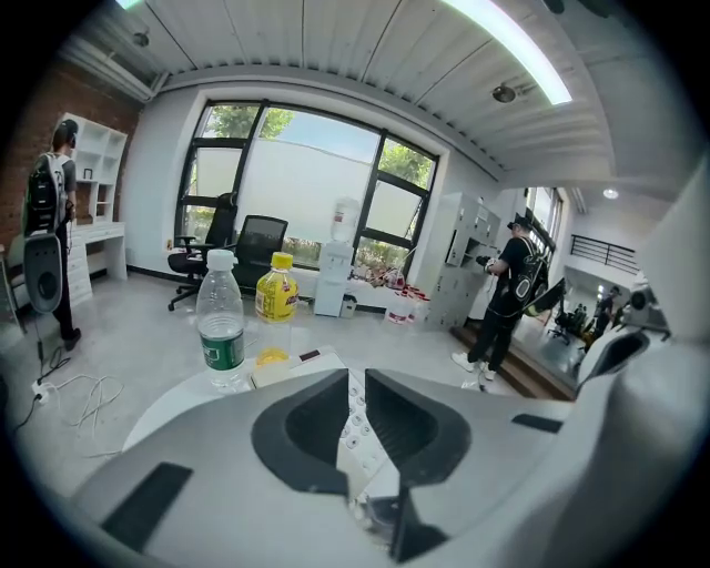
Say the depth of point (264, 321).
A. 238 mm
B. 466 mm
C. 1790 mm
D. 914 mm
A
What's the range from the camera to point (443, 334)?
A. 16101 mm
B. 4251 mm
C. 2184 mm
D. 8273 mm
C
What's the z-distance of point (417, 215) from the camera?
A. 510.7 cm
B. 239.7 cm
B
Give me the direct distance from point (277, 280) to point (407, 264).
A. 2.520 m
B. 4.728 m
A
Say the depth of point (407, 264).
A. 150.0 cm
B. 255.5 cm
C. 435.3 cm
B
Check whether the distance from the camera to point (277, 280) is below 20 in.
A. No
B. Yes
B
